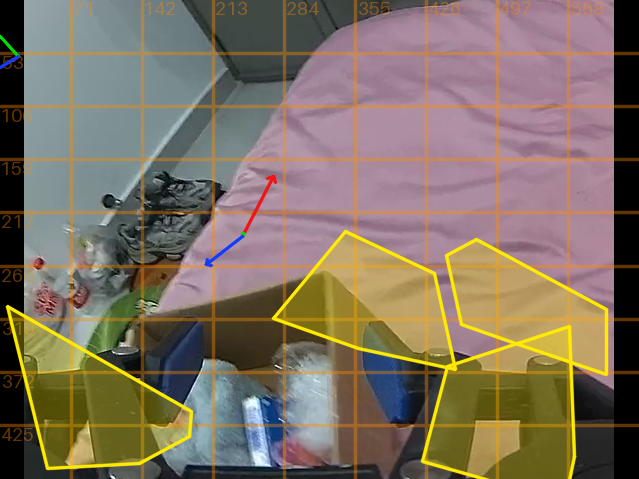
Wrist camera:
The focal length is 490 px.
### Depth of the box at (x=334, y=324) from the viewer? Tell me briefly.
The box at (x=334, y=324) appears at a camera distance of 26cm.

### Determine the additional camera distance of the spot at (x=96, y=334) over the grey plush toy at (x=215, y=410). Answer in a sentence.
The offset in depth of the spot at (x=96, y=334) relative to the grey plush toy at (x=215, y=410) is 88cm.

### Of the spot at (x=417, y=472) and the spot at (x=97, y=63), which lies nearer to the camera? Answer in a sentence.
Measured from the camera, the closer of the spot at (x=417, y=472) and the spot at (x=97, y=63) is the spot at (x=417, y=472).

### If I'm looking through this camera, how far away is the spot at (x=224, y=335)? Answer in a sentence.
In camera coordinates, the spot at (x=224, y=335) has a depth of 33cm.

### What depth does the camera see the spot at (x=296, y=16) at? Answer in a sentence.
The camera sees the spot at (x=296, y=16) at a depth of 130cm.

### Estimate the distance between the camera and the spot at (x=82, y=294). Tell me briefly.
The spot at (x=82, y=294) sits 121cm from the camera.

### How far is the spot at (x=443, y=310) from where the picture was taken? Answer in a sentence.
The z-distance from the camera to the spot at (x=443, y=310) is 33cm.

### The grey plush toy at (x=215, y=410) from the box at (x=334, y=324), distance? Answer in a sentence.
Taking depth into account, the grey plush toy at (x=215, y=410) and the box at (x=334, y=324) are 9cm apart.

